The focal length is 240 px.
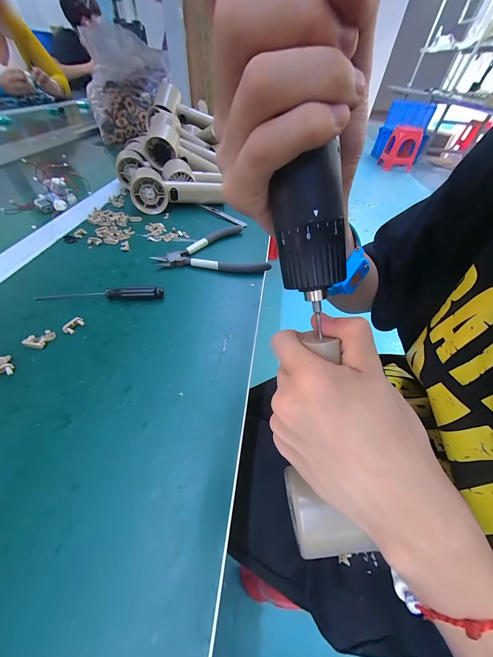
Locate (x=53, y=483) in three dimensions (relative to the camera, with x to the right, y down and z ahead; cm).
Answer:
(-12.5, 10.1, 15.4)

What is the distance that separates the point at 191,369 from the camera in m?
0.218

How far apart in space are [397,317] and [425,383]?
0.277 ft

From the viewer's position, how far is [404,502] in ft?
0.373

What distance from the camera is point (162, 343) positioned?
9.21 inches

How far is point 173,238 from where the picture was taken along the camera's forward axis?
36.0 cm

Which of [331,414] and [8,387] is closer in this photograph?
[331,414]

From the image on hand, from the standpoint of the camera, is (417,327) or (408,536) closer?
(408,536)

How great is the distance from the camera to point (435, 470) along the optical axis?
118 millimetres

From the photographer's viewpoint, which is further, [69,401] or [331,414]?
[69,401]

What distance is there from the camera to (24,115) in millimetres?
930

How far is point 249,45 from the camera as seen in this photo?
8.5 centimetres

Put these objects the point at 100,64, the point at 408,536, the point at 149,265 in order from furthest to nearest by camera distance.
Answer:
1. the point at 100,64
2. the point at 149,265
3. the point at 408,536

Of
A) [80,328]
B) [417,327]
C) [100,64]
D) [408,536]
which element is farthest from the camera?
[100,64]

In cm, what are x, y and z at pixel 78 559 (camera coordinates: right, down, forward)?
(-9.4, 12.9, 13.2)

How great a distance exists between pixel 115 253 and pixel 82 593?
327 millimetres

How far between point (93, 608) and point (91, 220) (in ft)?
1.420

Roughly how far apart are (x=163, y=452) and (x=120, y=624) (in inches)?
3.09

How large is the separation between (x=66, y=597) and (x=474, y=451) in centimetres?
29.3

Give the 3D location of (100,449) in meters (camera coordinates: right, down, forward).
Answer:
(-0.104, 0.086, 0.169)

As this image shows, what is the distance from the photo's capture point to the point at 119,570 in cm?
13.0

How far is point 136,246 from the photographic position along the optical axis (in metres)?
0.339

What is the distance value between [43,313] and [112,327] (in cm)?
7.6
